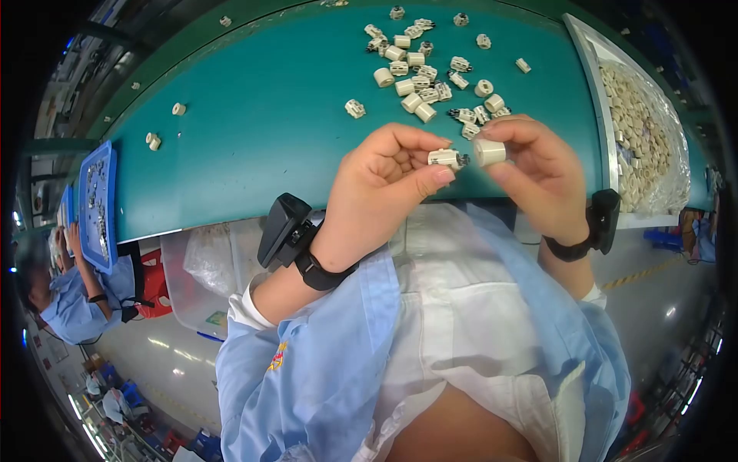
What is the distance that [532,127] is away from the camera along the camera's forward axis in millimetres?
116

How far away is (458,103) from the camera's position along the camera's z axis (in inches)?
9.69

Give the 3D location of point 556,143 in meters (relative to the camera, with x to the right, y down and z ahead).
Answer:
(0.123, -0.067, 0.113)

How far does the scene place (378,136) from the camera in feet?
0.487

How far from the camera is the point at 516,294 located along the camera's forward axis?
0.164 metres

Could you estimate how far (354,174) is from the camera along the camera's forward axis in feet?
0.509

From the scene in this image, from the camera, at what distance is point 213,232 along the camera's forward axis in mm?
865

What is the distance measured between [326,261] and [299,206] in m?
0.052

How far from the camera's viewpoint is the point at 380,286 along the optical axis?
18.1 centimetres

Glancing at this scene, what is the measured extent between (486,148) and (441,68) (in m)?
0.182

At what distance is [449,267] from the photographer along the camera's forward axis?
0.199m

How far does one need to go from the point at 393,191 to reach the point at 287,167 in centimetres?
17.7

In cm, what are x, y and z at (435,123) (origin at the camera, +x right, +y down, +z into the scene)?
(7.5, -14.5, 25.7)

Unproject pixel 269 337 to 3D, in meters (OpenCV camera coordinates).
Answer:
(-0.108, 0.099, 0.215)

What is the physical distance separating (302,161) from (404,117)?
0.442 feet

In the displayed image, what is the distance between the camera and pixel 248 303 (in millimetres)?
264
